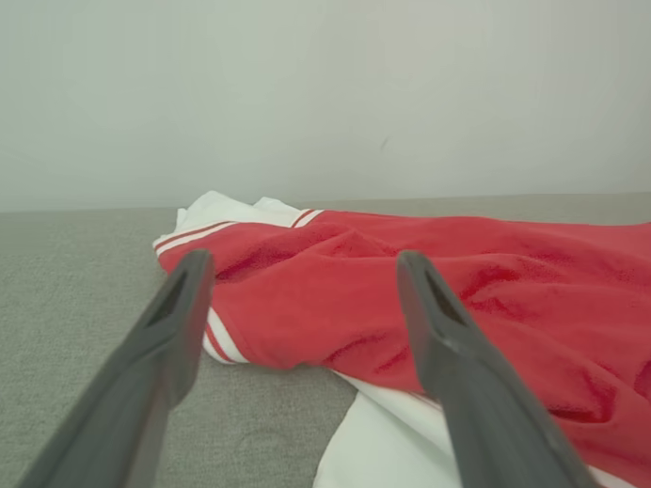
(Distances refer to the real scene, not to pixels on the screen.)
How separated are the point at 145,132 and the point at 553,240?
0.453m

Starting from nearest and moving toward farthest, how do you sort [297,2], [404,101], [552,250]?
1. [552,250]
2. [297,2]
3. [404,101]

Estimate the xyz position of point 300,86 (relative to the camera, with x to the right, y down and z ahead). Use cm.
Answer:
(-3.0, -19.4, 56.6)

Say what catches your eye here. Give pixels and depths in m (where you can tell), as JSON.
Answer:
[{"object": "sleeve", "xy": [381, 467], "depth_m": 0.199}, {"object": "shirt", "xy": [532, 316]}]

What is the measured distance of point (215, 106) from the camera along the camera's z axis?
55.1 cm

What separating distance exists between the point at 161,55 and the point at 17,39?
15.1cm

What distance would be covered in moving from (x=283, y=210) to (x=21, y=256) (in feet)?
0.660

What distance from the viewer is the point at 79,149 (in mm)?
532

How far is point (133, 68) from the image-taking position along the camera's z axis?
1.662 feet

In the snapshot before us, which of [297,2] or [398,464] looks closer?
[398,464]

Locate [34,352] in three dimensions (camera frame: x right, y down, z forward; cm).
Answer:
(-16.0, 6.0, 23.7)

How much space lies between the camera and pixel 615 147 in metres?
0.726

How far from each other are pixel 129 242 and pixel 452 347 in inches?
12.50

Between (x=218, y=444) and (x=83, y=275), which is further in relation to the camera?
(x=83, y=275)

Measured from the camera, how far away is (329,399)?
0.231 metres

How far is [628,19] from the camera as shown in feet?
2.053

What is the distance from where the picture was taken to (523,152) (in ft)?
2.267

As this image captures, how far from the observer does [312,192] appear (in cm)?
64.0
